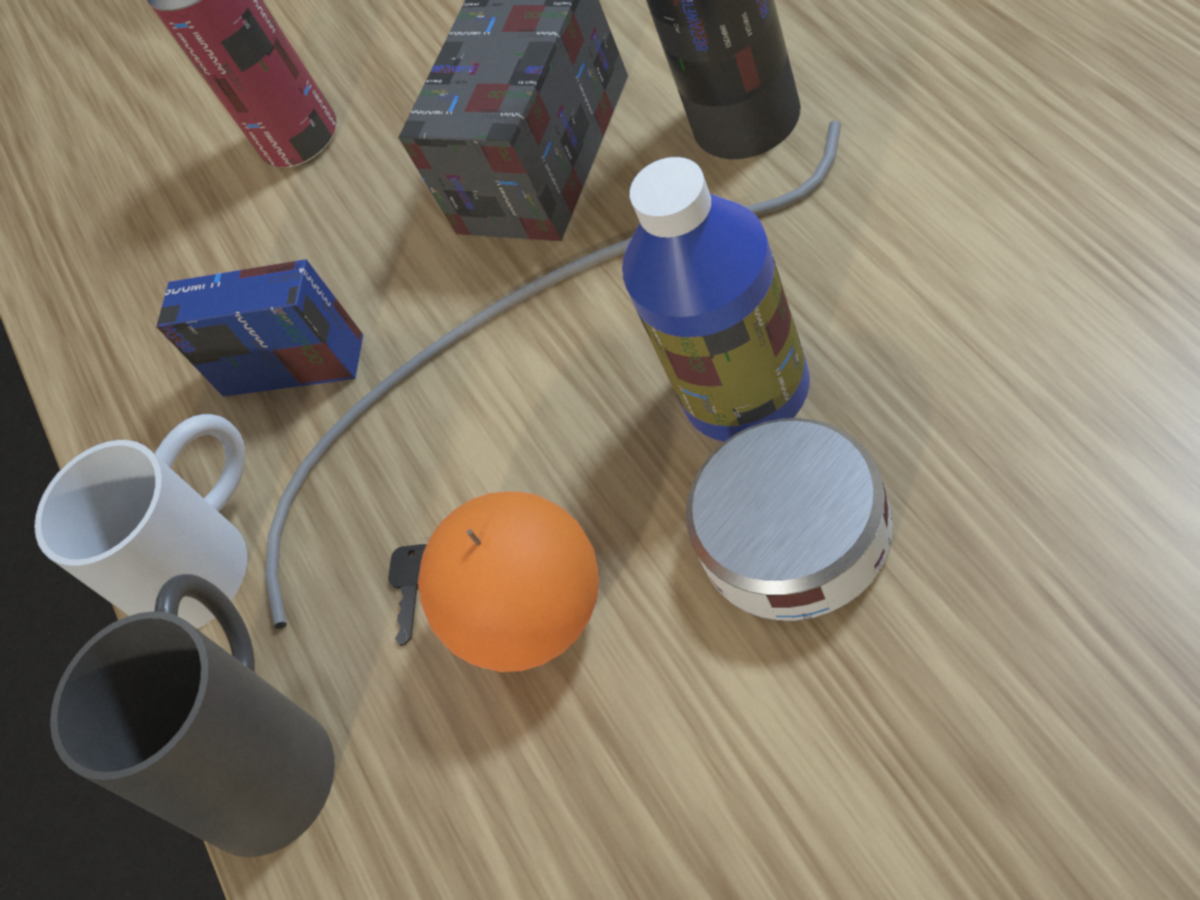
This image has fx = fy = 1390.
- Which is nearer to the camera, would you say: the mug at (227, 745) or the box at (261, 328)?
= mug
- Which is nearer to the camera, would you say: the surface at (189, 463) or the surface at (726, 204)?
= surface at (726, 204)
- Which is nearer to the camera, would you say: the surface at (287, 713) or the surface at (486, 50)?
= surface at (287, 713)
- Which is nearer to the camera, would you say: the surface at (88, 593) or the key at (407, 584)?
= key at (407, 584)
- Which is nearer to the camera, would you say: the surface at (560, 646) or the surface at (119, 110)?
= surface at (560, 646)
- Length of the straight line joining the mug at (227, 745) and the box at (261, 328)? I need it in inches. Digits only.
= 9.4
